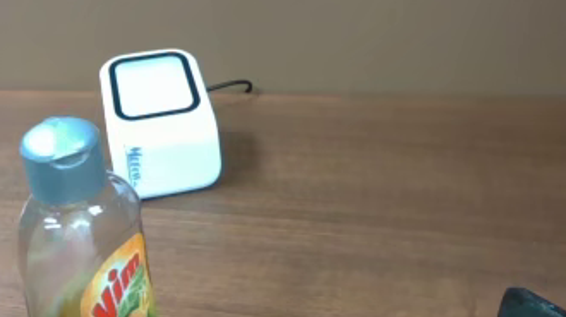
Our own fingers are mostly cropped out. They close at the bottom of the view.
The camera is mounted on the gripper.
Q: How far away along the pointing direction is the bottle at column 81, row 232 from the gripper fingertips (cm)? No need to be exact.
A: around 11 centimetres
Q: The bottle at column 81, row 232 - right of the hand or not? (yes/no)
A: no
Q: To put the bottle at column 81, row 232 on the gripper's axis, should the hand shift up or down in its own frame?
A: down
